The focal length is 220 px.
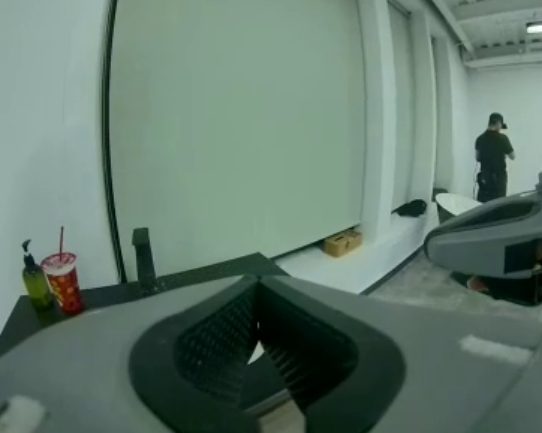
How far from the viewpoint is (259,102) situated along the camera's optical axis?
3.016 ft

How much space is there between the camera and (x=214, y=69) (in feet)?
2.50

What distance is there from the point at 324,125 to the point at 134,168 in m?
0.98

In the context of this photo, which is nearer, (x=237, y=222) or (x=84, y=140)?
(x=84, y=140)

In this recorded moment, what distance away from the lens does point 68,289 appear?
1.368 feet

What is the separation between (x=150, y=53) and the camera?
2.002 ft

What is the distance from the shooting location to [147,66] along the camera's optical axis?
0.62m

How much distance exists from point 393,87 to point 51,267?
1.88m

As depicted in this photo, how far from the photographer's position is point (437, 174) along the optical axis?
2406mm

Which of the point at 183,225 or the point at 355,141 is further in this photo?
the point at 355,141

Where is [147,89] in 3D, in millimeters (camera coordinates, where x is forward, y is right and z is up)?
(653, -447, 446)

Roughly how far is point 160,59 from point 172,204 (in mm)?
570

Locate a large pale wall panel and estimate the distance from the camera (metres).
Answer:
(237, 90), 0.845 metres

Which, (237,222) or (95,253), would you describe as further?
(237,222)

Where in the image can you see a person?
(493, 156)

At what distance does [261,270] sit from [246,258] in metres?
0.09

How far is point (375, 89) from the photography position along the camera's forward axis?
4.084ft

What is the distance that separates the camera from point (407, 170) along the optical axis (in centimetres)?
192.7

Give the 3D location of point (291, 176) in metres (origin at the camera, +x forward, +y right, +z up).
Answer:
(1.140, 0.105, 0.205)
